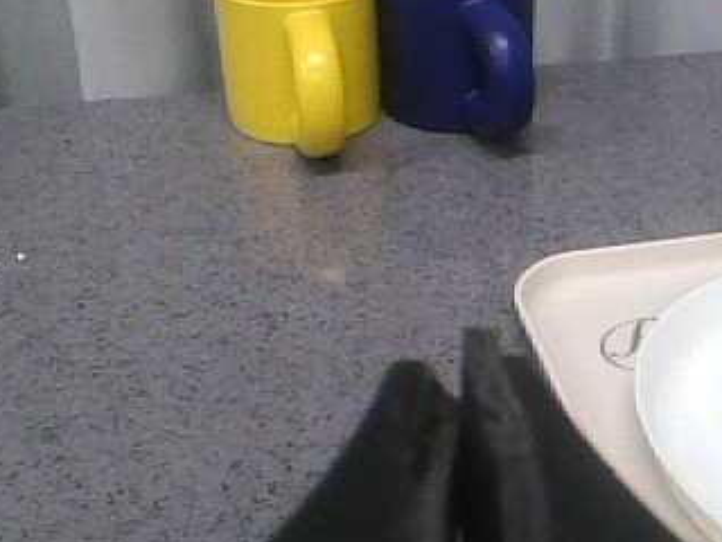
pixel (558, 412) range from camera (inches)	4.0
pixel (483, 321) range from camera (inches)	17.7
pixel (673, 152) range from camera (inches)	22.4
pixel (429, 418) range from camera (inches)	4.0
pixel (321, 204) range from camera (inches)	21.4
